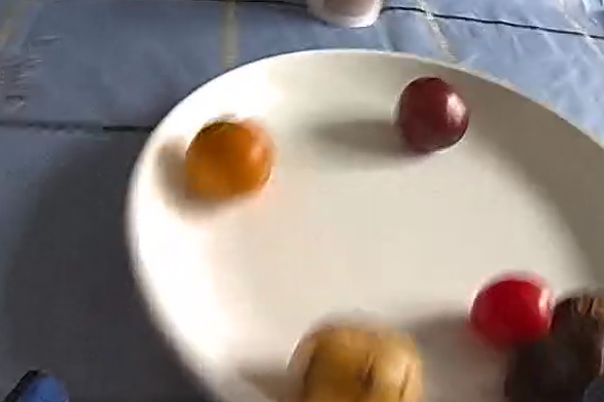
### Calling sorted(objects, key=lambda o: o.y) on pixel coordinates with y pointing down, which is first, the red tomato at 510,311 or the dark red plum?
the dark red plum

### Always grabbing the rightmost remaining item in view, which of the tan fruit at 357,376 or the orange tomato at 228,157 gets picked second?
the orange tomato

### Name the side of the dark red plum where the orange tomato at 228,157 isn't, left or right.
right

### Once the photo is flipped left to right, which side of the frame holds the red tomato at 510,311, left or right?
left

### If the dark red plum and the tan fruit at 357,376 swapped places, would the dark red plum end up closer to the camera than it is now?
yes

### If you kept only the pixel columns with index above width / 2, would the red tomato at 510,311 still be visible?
yes

